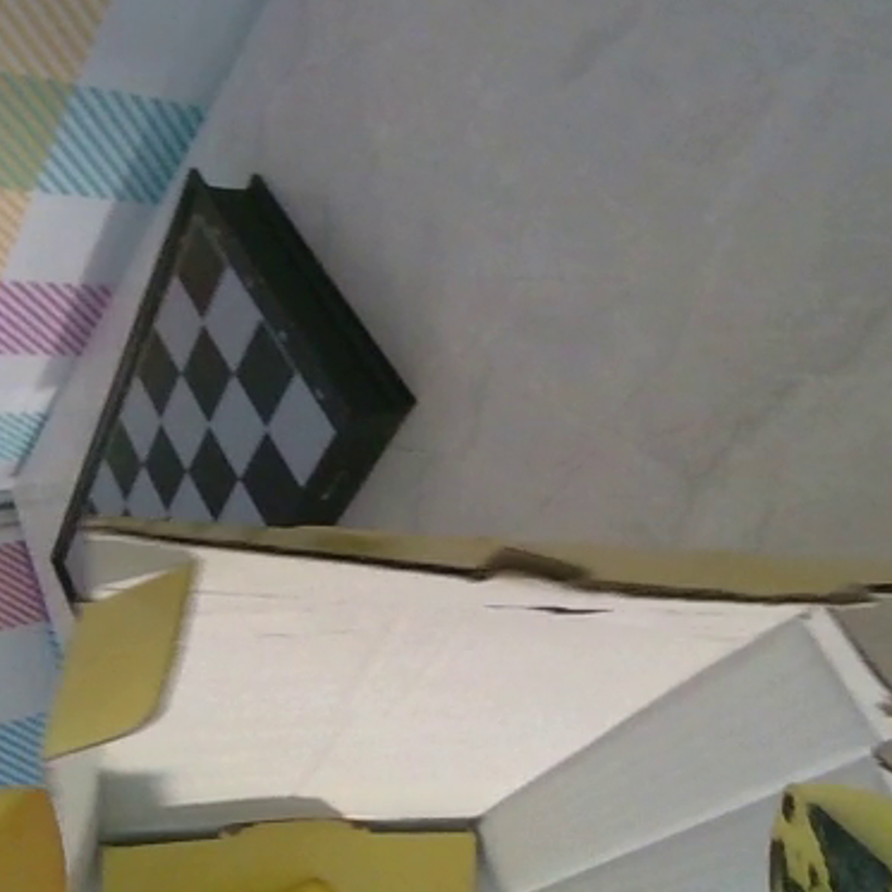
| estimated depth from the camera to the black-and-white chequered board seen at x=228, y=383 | 19.8 inches |
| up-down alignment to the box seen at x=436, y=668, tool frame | 1.9 inches down |
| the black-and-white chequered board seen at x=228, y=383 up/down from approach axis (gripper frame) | 4.0 inches down |
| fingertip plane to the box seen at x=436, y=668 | 3.5 inches |
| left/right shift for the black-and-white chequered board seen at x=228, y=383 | 3.7 inches left |
